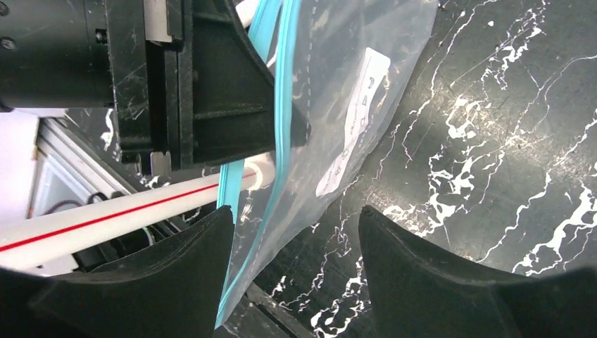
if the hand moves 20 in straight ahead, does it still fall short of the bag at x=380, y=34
no
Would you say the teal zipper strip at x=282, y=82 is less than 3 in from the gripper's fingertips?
yes
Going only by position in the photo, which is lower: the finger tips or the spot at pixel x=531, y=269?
the spot at pixel x=531, y=269
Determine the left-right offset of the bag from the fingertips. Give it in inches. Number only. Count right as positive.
3.4
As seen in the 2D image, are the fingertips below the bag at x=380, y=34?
yes
